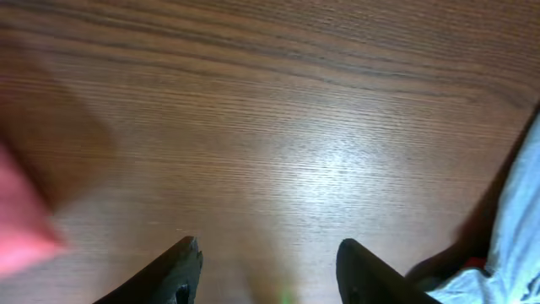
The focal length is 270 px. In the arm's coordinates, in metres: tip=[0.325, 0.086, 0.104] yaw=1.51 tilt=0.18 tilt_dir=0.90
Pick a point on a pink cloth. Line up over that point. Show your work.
Pink cloth: at (36, 236)
Going straight down, the gripper lands at: (244, 119)
Offset right in the image ≈ -0.172 m
Offset up in the image ≈ -0.092 m
Image right, in the arm's axes = (cos(yaw), sin(yaw)) = (cos(1.51), sin(1.51)) = (0.061, 0.998)
Image up, in the arm's axes = (-sin(yaw), cos(yaw)) = (-0.998, 0.061)
Move = offset right * image right + offset up * image up = -0.172 * (0.061, 0.998) + (-0.092) * (-0.998, 0.061) = (0.081, -0.177) m
New position = tip + move = (0.325, 0.086) + (0.081, -0.177) = (0.406, -0.091) m
Length of the move = sqrt(0.081^2 + (-0.177)^2) = 0.195 m
Lined up before the move (within 0.02 m)? 0.195 >= 0.02, so no
